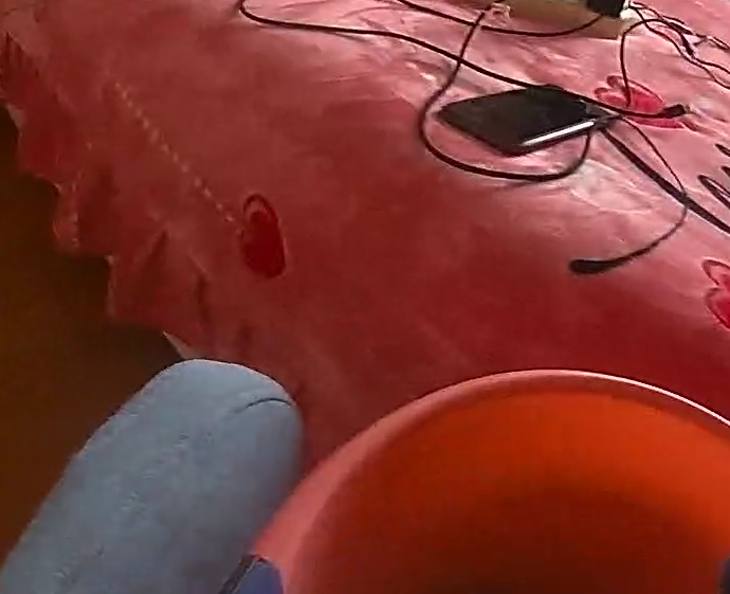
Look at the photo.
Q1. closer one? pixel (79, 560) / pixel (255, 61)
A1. pixel (79, 560)

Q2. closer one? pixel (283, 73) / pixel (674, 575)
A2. pixel (674, 575)

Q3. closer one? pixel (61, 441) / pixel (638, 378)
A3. pixel (638, 378)

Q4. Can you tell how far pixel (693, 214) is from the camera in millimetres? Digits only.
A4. 356

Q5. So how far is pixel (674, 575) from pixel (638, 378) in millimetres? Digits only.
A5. 93

